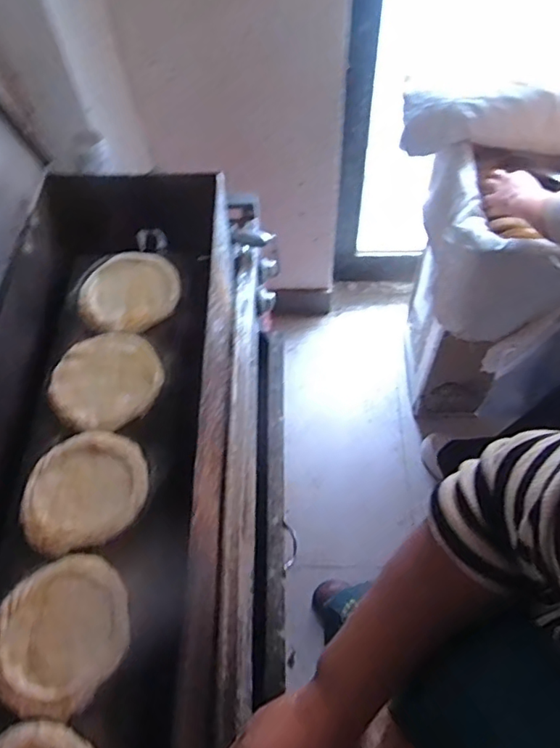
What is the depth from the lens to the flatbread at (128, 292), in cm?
78.3
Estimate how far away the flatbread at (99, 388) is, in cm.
70.1
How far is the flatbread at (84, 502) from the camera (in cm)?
62.8
